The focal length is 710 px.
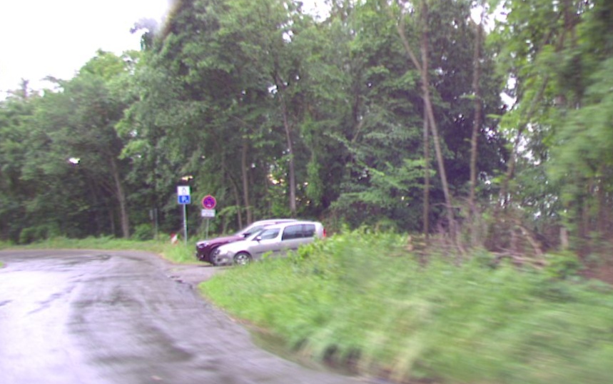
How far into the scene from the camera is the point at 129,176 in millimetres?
63850

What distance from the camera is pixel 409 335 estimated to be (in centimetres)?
839

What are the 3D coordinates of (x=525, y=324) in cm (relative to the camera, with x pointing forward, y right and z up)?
(784, 251, -147)

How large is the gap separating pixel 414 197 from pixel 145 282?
17.7 metres

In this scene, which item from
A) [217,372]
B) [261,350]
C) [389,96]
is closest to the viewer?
[261,350]

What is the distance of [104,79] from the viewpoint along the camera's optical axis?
239ft

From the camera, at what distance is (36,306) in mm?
17741

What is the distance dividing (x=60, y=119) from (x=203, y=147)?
1748 cm

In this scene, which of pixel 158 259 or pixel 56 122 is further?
pixel 56 122

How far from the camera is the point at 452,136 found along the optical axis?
43.1 m

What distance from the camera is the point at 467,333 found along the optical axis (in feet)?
26.4

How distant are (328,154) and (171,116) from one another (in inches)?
468

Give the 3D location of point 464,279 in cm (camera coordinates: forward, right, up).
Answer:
(1030, 235, -125)

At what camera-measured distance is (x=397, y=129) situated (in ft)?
126

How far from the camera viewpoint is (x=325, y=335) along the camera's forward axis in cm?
985

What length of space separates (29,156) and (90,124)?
24.8 ft

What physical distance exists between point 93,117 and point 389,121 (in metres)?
34.7

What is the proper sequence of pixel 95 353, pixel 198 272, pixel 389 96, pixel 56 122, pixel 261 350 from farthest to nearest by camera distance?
pixel 56 122 → pixel 389 96 → pixel 198 272 → pixel 261 350 → pixel 95 353

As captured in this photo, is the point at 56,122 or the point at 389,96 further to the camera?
the point at 56,122

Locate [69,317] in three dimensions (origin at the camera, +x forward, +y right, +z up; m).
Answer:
(15.35, -4.66, -2.48)

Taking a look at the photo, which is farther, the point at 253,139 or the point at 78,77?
the point at 78,77

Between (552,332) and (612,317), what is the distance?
2.53ft

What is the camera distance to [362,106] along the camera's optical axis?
151ft
